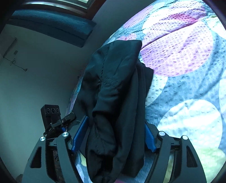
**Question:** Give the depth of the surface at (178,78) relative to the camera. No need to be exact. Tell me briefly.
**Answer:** Depth: 10 centimeters.

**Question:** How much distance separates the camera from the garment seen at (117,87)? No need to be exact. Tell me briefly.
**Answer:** 10 centimeters.

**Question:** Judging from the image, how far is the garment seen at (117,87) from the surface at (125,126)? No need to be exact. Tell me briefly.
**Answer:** roughly 4 centimeters

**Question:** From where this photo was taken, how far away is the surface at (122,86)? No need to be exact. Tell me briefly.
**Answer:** Roughly 10 centimeters from the viewpoint.

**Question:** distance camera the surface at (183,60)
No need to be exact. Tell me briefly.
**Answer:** Its depth is about 9 centimeters.

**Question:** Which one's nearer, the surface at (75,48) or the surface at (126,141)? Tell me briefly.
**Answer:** The closer one is the surface at (126,141).

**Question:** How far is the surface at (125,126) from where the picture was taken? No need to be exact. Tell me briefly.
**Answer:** 9 centimeters.

